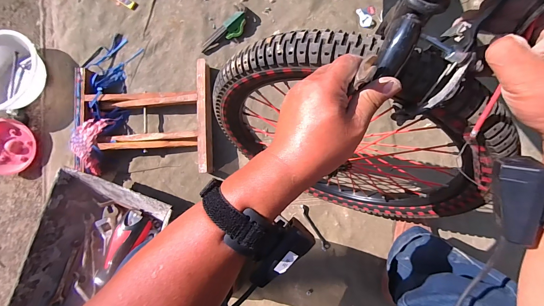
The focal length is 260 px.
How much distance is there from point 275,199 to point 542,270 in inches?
9.16

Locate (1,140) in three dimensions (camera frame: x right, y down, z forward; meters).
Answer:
(-0.839, -0.038, 0.814)

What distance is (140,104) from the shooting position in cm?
74.4

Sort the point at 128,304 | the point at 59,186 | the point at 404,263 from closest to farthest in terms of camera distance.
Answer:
1. the point at 128,304
2. the point at 404,263
3. the point at 59,186

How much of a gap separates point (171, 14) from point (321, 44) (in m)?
0.677

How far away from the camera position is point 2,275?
2.674 ft

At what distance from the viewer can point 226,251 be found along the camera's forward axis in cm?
22.2

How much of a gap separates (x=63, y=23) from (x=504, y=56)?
1.081 m

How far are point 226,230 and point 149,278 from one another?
0.069m

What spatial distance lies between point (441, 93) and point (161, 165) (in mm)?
724

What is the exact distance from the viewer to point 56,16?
81.8 cm

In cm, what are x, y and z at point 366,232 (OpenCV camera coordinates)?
(26.0, 21.9, 72.5)

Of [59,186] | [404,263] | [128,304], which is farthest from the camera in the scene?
[59,186]

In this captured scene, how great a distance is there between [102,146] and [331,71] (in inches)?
29.19

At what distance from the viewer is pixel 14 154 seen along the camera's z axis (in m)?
0.815

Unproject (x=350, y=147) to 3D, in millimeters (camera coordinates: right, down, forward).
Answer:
(70, -5, 233)

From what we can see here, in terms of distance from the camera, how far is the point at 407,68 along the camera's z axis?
0.894 feet

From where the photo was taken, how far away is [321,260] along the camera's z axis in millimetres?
733

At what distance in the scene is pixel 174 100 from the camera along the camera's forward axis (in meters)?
0.728

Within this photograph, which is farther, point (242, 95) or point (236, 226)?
point (242, 95)

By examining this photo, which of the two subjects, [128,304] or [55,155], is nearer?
[128,304]

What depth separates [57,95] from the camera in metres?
0.803

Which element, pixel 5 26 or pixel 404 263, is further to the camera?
pixel 5 26
